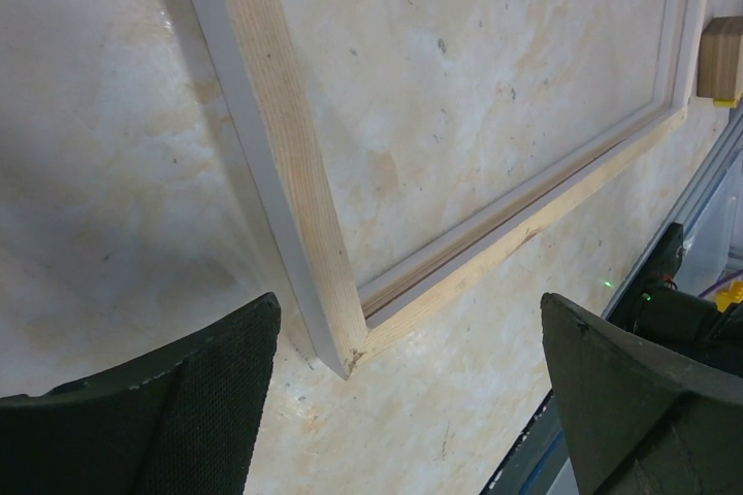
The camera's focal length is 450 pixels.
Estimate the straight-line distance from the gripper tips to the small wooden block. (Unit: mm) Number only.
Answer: 387
